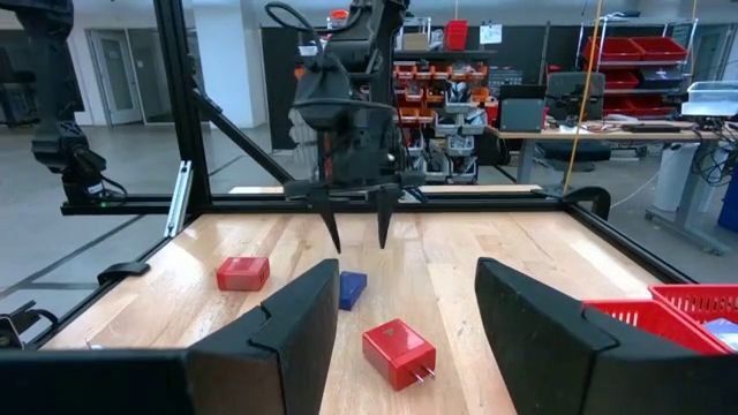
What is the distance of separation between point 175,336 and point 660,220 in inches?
129.46

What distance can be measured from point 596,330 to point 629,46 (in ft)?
16.111

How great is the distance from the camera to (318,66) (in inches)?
16.06

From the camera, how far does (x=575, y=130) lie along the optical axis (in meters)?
2.179

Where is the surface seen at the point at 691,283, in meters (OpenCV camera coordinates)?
(0.398, 0.092, 0.458)

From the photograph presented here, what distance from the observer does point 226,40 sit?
4720mm

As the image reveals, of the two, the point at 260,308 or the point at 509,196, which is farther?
the point at 509,196

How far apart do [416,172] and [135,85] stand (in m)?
5.889

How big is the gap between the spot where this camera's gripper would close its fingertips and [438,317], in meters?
0.340

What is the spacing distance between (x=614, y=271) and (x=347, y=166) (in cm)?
40.1

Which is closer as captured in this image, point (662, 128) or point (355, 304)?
point (355, 304)

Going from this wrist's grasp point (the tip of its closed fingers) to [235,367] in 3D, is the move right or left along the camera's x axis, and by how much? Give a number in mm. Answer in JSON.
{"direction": "left", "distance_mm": 27}

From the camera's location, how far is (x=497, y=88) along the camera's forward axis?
2238mm

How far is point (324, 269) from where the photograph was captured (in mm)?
96

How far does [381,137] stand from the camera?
1.450 feet

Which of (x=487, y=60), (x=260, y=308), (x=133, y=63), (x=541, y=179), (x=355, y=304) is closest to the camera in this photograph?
(x=260, y=308)

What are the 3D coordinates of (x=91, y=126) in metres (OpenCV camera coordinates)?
(-3.914, -1.158, 5.171)

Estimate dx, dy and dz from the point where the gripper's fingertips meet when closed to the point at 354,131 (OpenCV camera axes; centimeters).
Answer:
(-2.9, -10.6, 31.6)

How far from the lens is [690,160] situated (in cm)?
247.2

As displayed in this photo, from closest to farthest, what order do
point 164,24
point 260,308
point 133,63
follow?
1. point 260,308
2. point 164,24
3. point 133,63

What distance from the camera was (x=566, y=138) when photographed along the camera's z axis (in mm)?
2106

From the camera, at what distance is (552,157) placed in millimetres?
2937

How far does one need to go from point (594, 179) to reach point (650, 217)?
86.5cm

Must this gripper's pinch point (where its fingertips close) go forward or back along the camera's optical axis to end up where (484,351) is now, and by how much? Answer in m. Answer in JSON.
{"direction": "forward", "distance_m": 0.265}

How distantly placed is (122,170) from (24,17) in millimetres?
3362

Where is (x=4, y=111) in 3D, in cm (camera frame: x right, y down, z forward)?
(-447.9, -119.2, 451.7)

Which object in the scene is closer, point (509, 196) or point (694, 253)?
point (509, 196)
